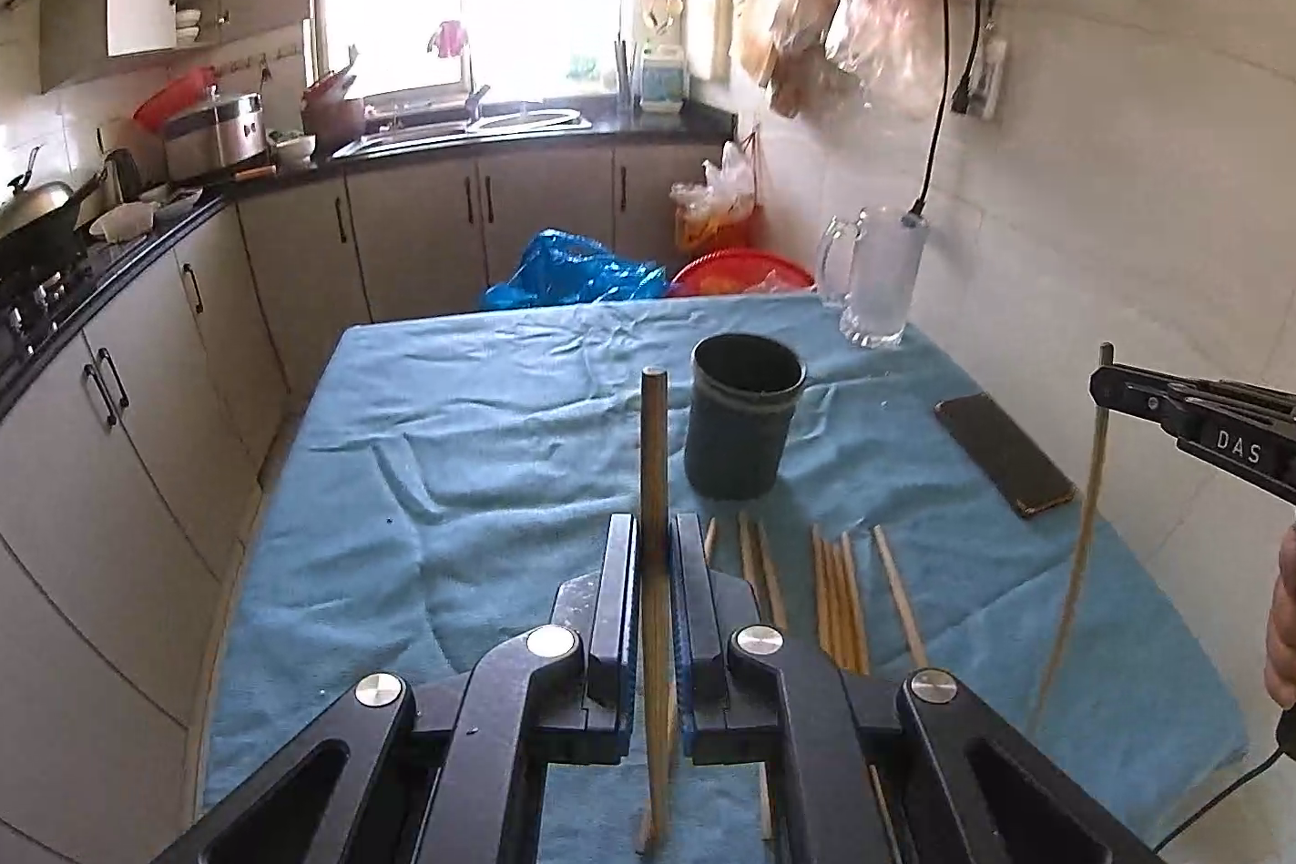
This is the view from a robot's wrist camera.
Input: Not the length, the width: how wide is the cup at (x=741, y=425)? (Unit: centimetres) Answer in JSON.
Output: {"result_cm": 7.2}
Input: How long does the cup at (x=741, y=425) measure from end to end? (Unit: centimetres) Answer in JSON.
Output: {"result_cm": 12.7}
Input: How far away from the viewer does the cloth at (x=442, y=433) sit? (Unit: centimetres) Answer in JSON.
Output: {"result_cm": 46.4}
